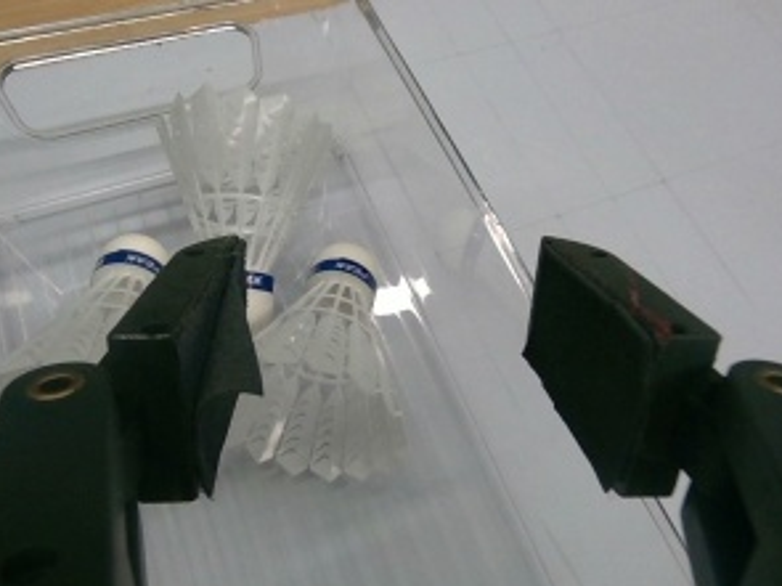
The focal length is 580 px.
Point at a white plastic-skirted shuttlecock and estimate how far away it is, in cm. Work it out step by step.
Pixel: (324, 422)
Edge pixels: (318, 255), (318, 475)
Apparent span = 475 − 255 = 220 px
Actual span ≈ 7.7 cm
Distance from the camera = focal length × actual span ÷ apparent span = 580 × 7.7 ÷ 220 = 20.3 cm
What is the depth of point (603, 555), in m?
0.200
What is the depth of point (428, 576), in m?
0.192
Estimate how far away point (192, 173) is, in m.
0.199
